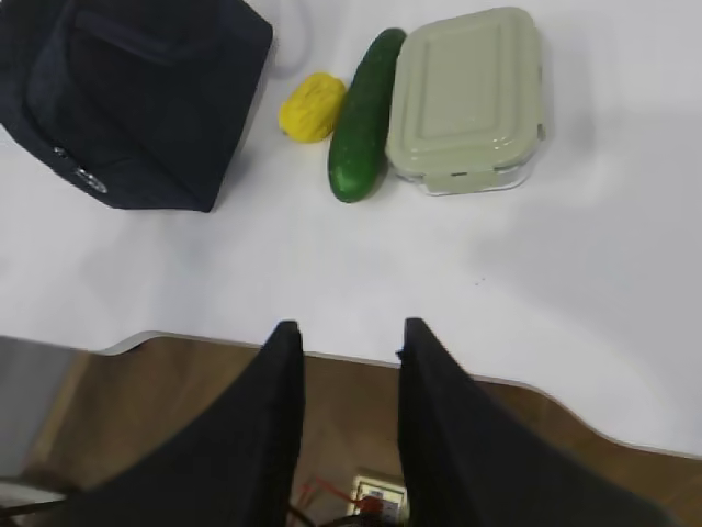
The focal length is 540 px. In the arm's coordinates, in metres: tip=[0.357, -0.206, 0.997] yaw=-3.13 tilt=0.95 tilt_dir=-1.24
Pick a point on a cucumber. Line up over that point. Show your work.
Cucumber: at (364, 114)
Where the gripper would land: (506, 451)
Offset right in the image ≈ -0.071 m
Offset up in the image ≈ 0.252 m
Image right, in the arm's axes = (cos(yaw), sin(yaw)) = (cos(-3.13), sin(-3.13)) = (-1.000, -0.012)
Image up, in the arm's axes = (-sin(yaw), cos(yaw)) = (0.012, -1.000)
Move = offset right × image right + offset up × image up = -0.071 × (-1.000, -0.012) + 0.252 × (0.012, -1.000) = (0.074, -0.251) m
Goal = tip + move = (0.357, -0.206) + (0.074, -0.251) = (0.431, -0.457) m
Length of the move = √(0.074² + (-0.251)²) = 0.262 m
Lined up before moving (within 0.02 m)? 0.262 ≥ 0.02, so no
